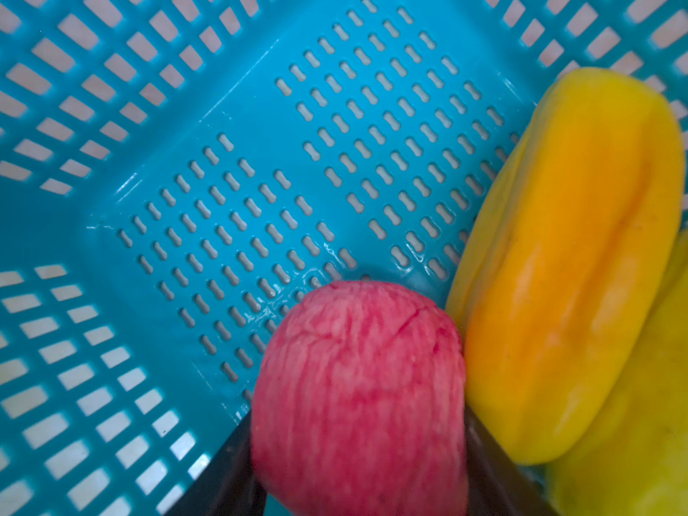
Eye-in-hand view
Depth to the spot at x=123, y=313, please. roughly 140 mm
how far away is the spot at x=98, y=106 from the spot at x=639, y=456 roughly 211 mm
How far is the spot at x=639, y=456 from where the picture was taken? roughly 78 mm
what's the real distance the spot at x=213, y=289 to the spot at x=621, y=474 roughly 156 mm
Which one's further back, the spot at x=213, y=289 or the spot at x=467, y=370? the spot at x=213, y=289
